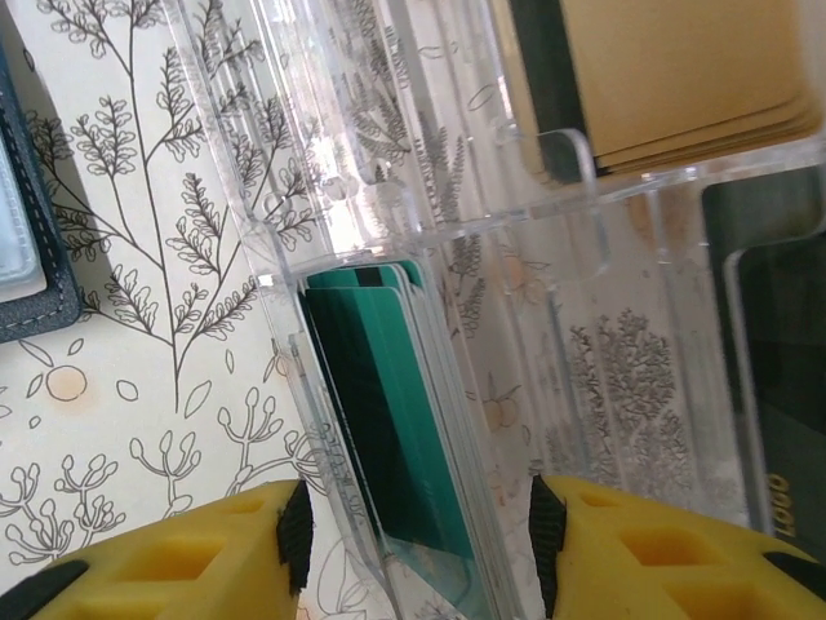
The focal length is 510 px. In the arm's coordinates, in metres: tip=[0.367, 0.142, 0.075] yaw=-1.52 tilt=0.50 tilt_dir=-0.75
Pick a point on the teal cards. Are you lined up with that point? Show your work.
Teal cards: pixel (387, 428)
Where the gripper would land: (365, 435)
Error right in the picture ≈ 0.003 m
Error up in the picture ≈ 0.004 m
Picture right, in the arm's axes = (cos(yaw), sin(yaw)) = (cos(-1.52), sin(-1.52)) = (0.051, -0.999)
Picture up, in the arm's axes = (-sin(yaw), cos(yaw)) = (0.999, 0.051)
Move = error right × picture right + error up × picture up = 0.003 × (0.051, -0.999) + 0.004 × (0.999, 0.051) = (0.004, -0.003) m
Goal = tip + move = (0.367, 0.142) + (0.004, -0.003) = (0.371, 0.139) m
Distance to move = √(0.004² + (-0.003)²) = 0.005 m
Lined up (within 0.02 m)? 0.005 < 0.02, so yes
